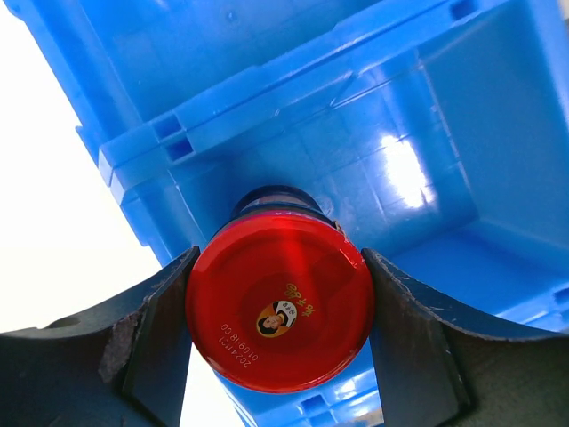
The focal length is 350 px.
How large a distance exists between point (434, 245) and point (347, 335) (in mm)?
174

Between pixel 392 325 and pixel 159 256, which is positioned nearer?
pixel 392 325

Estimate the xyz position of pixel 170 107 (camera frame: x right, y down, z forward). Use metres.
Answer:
(-0.086, -0.080, 0.253)

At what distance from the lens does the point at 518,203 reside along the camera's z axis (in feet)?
0.702

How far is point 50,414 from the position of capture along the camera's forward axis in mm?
61

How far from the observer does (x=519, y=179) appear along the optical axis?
0.664 ft

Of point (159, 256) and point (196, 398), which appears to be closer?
point (159, 256)

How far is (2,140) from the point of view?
0.849 feet

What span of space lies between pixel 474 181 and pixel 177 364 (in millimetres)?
235

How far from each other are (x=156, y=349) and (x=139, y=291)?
1.7 centimetres

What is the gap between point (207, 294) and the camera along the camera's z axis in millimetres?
116

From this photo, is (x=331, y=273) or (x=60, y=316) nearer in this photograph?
(x=331, y=273)

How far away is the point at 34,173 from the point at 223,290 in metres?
0.235

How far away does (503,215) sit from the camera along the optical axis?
237mm

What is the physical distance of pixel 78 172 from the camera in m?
0.263

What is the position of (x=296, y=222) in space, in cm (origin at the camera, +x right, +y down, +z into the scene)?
(0.3, 0.2, 11.2)

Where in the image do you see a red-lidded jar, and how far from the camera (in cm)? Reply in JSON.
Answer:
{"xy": [277, 313], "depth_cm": 11.7}

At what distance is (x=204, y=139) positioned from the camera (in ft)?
0.500
